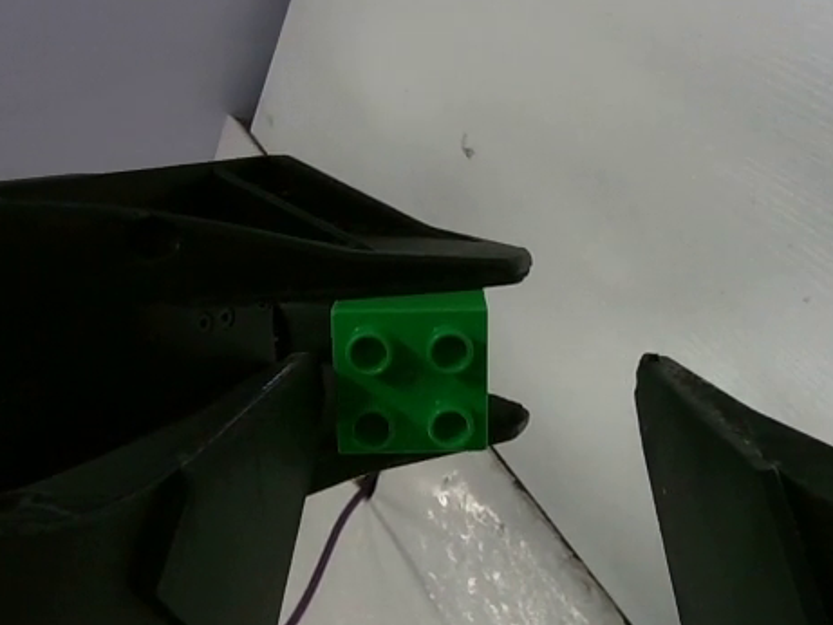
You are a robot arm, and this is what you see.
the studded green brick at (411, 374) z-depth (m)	0.148
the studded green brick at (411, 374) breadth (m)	0.031
